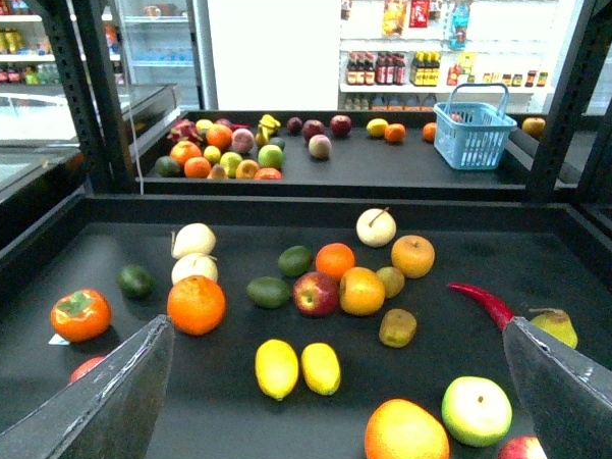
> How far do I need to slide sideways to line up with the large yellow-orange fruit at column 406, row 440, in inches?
Right by 4.2 inches.
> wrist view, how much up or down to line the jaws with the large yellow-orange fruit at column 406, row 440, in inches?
Down by 13.4 inches.
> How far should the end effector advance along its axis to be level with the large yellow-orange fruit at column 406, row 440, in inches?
7.8 inches.
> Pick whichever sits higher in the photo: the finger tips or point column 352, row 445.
The finger tips.
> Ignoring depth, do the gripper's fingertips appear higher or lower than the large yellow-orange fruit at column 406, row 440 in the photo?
Higher.
